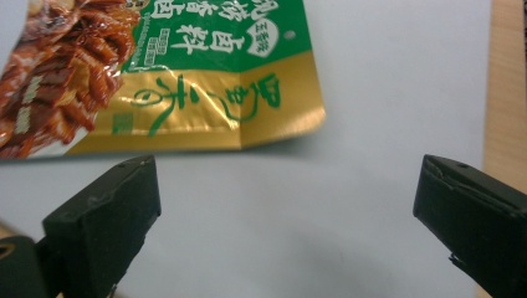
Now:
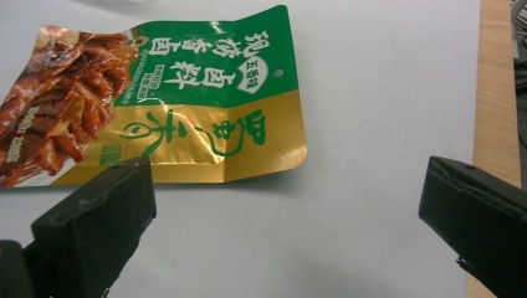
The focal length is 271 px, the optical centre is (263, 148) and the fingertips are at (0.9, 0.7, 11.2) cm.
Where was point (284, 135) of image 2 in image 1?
[299, 98]
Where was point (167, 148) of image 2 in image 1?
[180, 114]
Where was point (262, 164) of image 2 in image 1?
[279, 128]
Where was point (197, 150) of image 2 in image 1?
[210, 116]
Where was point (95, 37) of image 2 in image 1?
[91, 2]
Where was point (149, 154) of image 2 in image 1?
[162, 121]
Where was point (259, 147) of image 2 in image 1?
[274, 111]
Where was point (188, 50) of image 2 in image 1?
[193, 12]
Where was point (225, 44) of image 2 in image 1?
[231, 7]
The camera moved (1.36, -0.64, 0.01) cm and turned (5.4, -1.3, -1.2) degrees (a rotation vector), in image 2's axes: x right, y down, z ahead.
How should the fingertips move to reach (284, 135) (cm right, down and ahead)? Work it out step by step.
Match in image 1: (299, 98)
Lens distortion: small
With the camera's turn undone = (299, 98) rotated by (-5.4, 1.3, 1.2) degrees = (306, 125)
Shift in x = 306 − 284 = 22 px
Pixels from centre = 306 − 263 = 43 px
Depth = (focal length × move right − pixels from centre × move ahead) ÷ shift = (271 × 1.36 − 43 × 0.01) ÷ 22 = (368.56 − 0.43) ÷ 22 = 368.13 ÷ 22 = 16.7 cm
Right of the camera = (x − centre x) × depth ÷ focal length = (284 − 263) × 16.7 ÷ 271 = 1.3 cm
Down from the camera = (y − centre y) × depth ÷ focal length = (135 − 148) × 16.7 ÷ 271 = -0.8 cm
From the fingertips = (right, down, depth) − fingertips = (1.3, -0.8, 16.7) − (0.9, 0.7, 11.2) = (0.4, -1.5, 5.5) cm
Is that point where the fingertips would close? no
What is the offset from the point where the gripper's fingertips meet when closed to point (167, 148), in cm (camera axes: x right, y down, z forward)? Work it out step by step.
Match in image 1: (180, 114)
Lens distortion: small
With the camera's turn undone = (180, 114) rotated by (-5.4, 1.3, 1.2) degrees = (188, 138)
Shift in x = 188 − 167 = 21 px
Pixels from centre = 188 − 263 = -75 px
Depth = (focal length × move right − pixels from centre × move ahead) ÷ shift = (271 × 1.36 − (-75) × 0.01) ÷ 21 = (368.56 − (-0.75)) ÷ 21 = 369.31 ÷ 21 = 17.6 cm
Right of the camera = (x − centre x) × depth ÷ focal length = (167 − 263) × 17.6 ÷ 271 = -6.2 cm
Down from the camera = (y − centre y) × depth ÷ focal length = (148 − 148) × 17.6 ÷ 271 = 0.0 cm
From the fingertips = (right, down, depth) − fingertips = (-6.2, 0.0, 17.6) − (0.9, 0.7, 11.2) = (-7.1, -0.7, 6.4) cm
Is that point where the fingertips would close? no
